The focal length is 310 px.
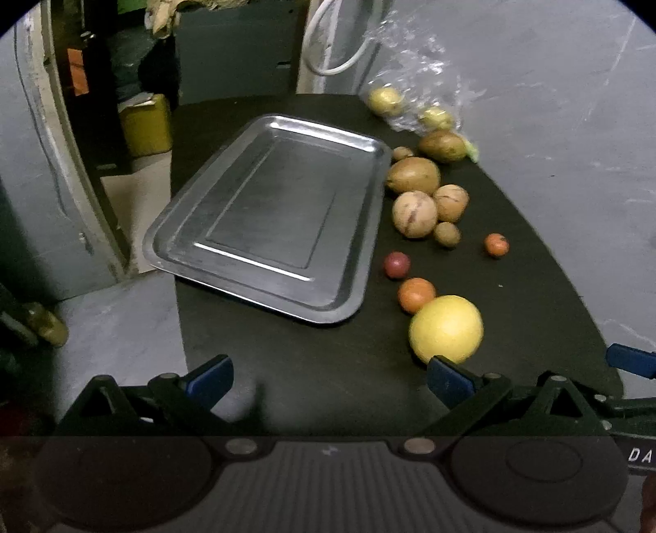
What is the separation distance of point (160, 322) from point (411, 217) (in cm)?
99.5

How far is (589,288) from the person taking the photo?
31.8 centimetres

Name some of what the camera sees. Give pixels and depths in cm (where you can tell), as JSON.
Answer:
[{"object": "empty metal tray", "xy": [229, 250], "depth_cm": 26.9}, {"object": "yellow can", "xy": [146, 129], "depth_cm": 126.6}, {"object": "big yellow citrus", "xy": [446, 329], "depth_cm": 20.4}, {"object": "clear plastic bag", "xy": [414, 82]}, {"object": "brownish fruit", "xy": [443, 146], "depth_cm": 39.7}, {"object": "red plum", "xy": [397, 264], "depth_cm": 27.0}]

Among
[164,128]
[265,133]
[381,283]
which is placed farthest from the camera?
[164,128]

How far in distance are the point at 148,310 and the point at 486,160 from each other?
113.5 cm

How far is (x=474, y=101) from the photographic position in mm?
423

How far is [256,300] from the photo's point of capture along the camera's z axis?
0.755ft

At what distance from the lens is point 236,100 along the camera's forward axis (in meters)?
0.445

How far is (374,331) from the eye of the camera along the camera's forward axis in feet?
0.825

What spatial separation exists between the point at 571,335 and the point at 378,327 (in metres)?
0.266

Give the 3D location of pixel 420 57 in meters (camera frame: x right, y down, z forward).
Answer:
(0.149, -0.379, 0.386)

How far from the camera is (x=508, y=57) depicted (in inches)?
12.54

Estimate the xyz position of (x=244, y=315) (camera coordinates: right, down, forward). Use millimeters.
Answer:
(-70, 26, 238)

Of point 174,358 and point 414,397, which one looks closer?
point 414,397

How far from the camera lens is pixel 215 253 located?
265 mm

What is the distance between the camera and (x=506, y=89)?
0.352 metres

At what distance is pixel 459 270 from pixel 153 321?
1.037 metres

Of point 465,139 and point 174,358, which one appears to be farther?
point 174,358
